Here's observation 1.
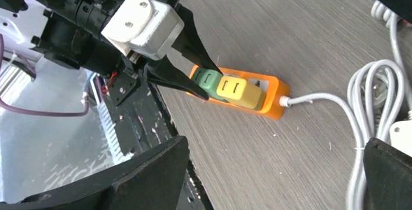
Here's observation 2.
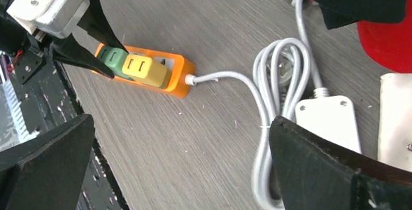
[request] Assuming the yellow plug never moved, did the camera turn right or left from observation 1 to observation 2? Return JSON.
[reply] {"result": "right"}
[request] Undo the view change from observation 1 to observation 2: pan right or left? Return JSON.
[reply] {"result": "left"}
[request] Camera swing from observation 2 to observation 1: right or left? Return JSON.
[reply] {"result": "left"}
